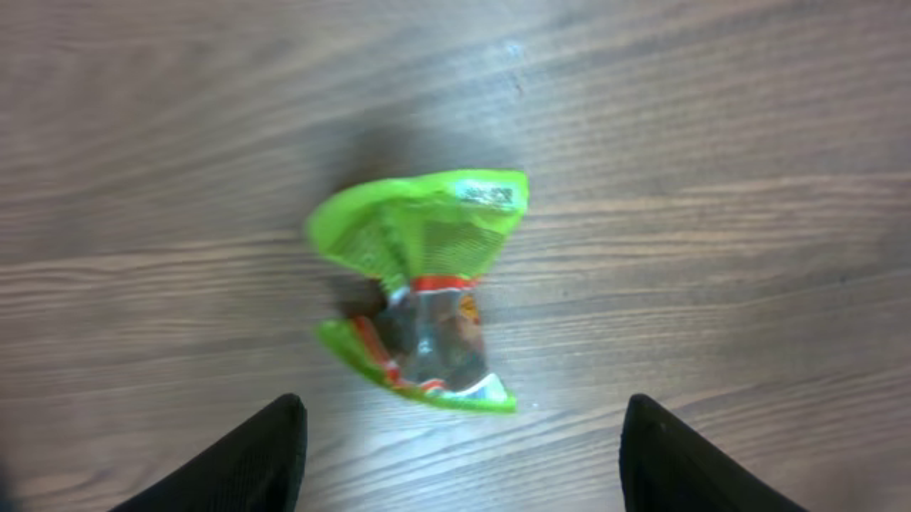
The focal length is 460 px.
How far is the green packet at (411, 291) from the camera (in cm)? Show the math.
True span ≈ 13.3 cm
Edge pixels: (405, 396), (419, 177)
Apparent span = √((419 − 405)² + (396 − 177)²) = 219 px
Depth = focal length × true span ÷ apparent span = 460 × 13.3 ÷ 219 = 27.9 cm
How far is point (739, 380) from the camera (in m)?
0.369
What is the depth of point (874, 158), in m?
0.331
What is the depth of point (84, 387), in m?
0.328
